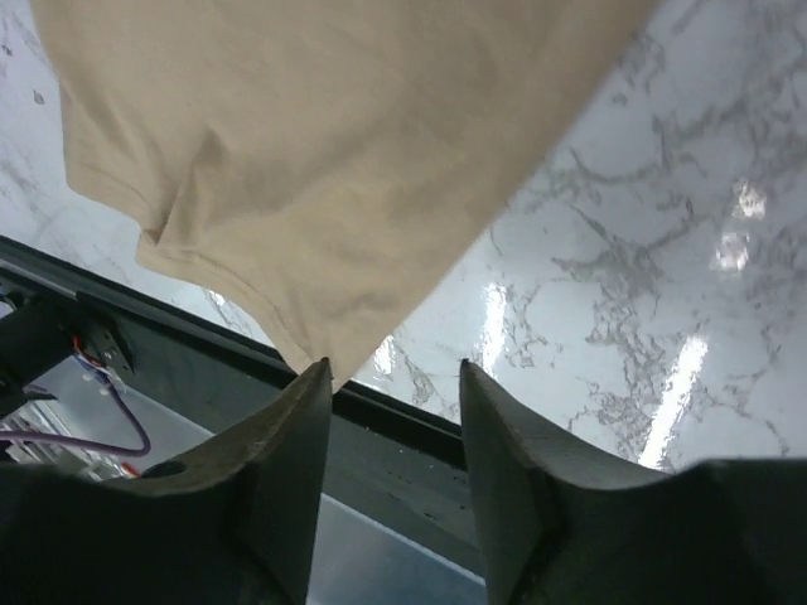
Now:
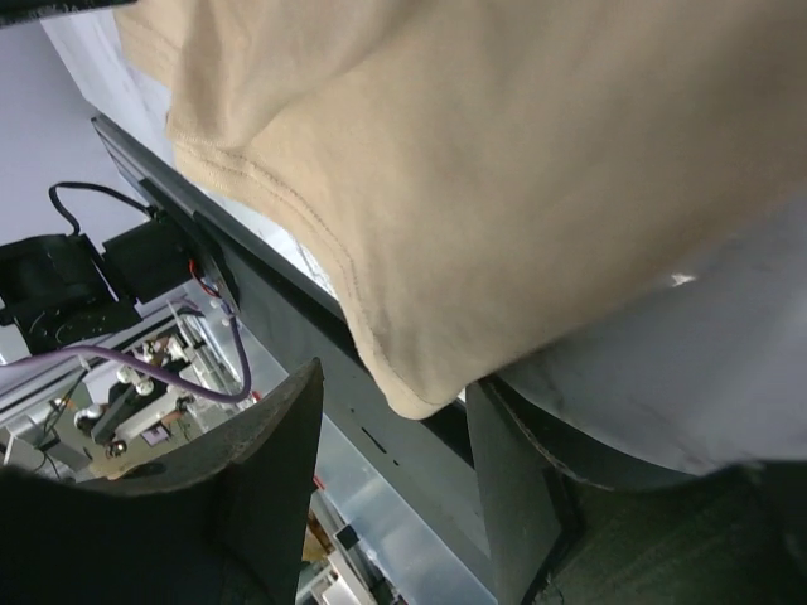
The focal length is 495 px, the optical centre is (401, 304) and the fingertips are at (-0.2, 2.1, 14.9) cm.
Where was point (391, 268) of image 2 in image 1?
[306, 307]
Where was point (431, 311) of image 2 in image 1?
[338, 325]
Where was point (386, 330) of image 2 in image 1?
[308, 342]
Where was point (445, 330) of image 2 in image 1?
[348, 332]
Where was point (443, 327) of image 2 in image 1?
[346, 331]
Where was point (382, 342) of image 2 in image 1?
[306, 351]
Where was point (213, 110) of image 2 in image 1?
[189, 230]
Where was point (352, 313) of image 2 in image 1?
[279, 338]
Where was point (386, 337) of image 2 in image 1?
[308, 346]
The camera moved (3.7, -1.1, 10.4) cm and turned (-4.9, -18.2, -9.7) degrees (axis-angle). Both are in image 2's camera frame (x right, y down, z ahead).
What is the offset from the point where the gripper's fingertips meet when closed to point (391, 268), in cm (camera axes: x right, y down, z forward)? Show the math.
Same point in image 1: (306, 307)
Lens distortion: small
Without the rotation = (306, 307) rotated by (4.9, 18.2, 9.7) degrees = (468, 262)
Shift in x = 468 − 391 = 77 px
Pixels from centre = 468 − 401 = 67 px
Depth = (focal length × move right − pixels from centre × move ahead) / shift = (495 × 3.7 − 67 × 10.4) / 77 = (1831.5 − 696.8) / 77 = 1134.7 / 77 = 14.7 cm
Right of the camera = (x − centre x) × depth / focal length = (391 − 401) × 14.7 / 495 = -0.3 cm
Down from the camera = (y − centre y) × depth / focal length = (268 − 304) × 14.7 / 495 = -1.1 cm
Offset = (right, down, depth) − fingertips = (-0.3, -1.1, 14.7) − (-0.2, 2.1, 14.9) = (-0.1, -3.2, -0.2) cm
If I closed now, would that point be between the fingertips? no
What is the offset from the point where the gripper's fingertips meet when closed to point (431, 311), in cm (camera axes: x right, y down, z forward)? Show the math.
Same point in image 1: (338, 325)
Lens distortion: small
Without the rotation = (338, 325) rotated by (4.9, 18.2, 9.7) degrees = (497, 285)
Shift in x = 497 − 431 = 66 px
Pixels from centre = 497 − 401 = 96 px
Depth = (focal length × move right − pixels from centre × move ahead) / shift = (495 × 3.7 − 96 × 10.4) / 66 = (1831.5 − 998.4) / 66 = 833.1 / 66 = 12.6 cm
Right of the camera = (x − centre x) × depth / focal length = (431 − 401) × 12.6 / 495 = 0.8 cm
Down from the camera = (y − centre y) × depth / focal length = (311 − 304) × 12.6 / 495 = 0.2 cm
Offset = (right, down, depth) − fingertips = (0.8, 0.2, 12.6) − (-0.2, 2.1, 14.9) = (1.0, -1.9, -2.3) cm
If I closed now, would that point be between the fingertips? no
